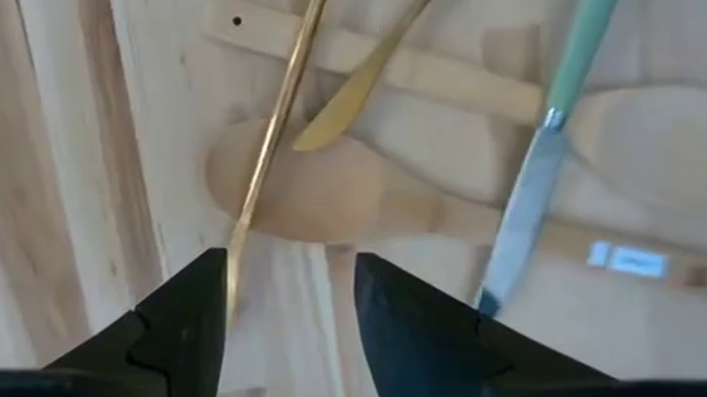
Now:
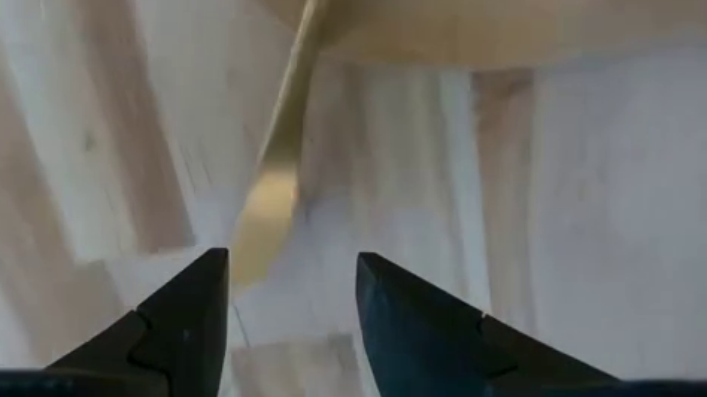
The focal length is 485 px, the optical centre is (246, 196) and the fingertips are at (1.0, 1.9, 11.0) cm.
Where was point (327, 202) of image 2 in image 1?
[251, 307]
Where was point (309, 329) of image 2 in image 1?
[236, 384]
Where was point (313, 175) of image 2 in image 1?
[244, 292]
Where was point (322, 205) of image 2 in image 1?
[248, 309]
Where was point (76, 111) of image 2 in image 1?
[107, 251]
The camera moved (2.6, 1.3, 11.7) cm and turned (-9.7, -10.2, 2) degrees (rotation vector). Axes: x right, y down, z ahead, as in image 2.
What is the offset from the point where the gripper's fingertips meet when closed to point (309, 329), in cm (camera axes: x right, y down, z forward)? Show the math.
In image 1: (236, 384)
Lens distortion: small
Corrected for the turn = (236, 384) rotated by (9.7, 10.2, -2) degrees = (326, 295)
Shift in y = 295 - 329 = -34 px
Pixels from centre = 295 - 196 = 99 px
Depth = (focal length * move down - pixels from centre * move ahead) / shift = (485 * 1.3 - 99 * 11.7) / (-34) = (630.5 - 1158.3) / (-34) = -527.8 / (-34) = 15.5 cm
Right of the camera = (x - centre x) * depth / focal length = (309 - 246) * 15.5 / 485 = 2.0 cm
Down from the camera = (y - centre y) * depth / focal length = (329 - 196) * 15.5 / 485 = 4.3 cm
From the fingertips = (right, down, depth) - fingertips = (2.0, 4.3, 15.5) - (1.0, 1.9, 11.0) = (1.0, 2.4, 4.5) cm
Between the fingers? no
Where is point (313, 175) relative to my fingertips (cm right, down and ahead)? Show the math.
In image 1: (244, 292)
Lens distortion: small
Corrected for the turn = (244, 292) rotated by (9.7, 10.2, -2) degrees = (333, 208)
Shift in y = 208 - 175 = 33 px
Pixels from centre = 208 - 196 = 12 px
Depth = (focal length * move down - pixels from centre * move ahead) / shift = (485 * 1.3 - 12 * 11.7) / 33 = (630.5 - 140.4) / 33 = 490.1 / 33 = 14.9 cm
Right of the camera = (x - centre x) * depth / focal length = (313 - 246) * 14.9 / 485 = 2.1 cm
Down from the camera = (y - centre y) * depth / focal length = (175 - 196) * 14.9 / 485 = -0.6 cm
From the fingertips = (right, down, depth) - fingertips = (2.1, -0.6, 14.9) - (1.0, 1.9, 11.0) = (1.1, -2.5, 3.9) cm
Between the fingers? no
